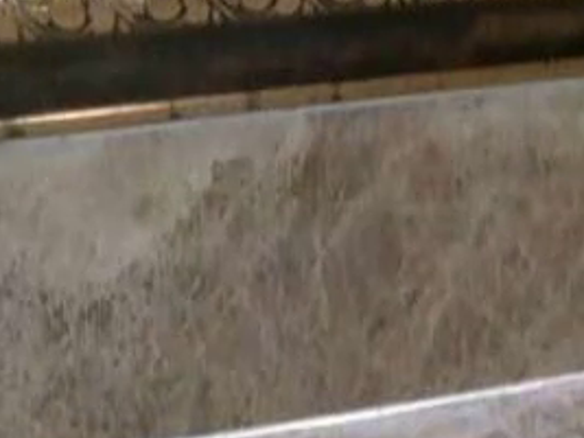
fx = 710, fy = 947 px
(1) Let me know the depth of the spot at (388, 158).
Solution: It's roughly 35.1 centimetres from the lens.
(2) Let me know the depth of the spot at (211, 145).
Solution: It's roughly 34.7 centimetres from the lens.
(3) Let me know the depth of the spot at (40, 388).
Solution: It's roughly 36.2 centimetres from the lens.
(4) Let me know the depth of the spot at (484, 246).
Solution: It's roughly 35.9 centimetres from the lens.
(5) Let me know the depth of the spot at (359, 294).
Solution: It's roughly 36.1 centimetres from the lens.
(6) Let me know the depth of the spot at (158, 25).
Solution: It's roughly 32.9 centimetres from the lens.
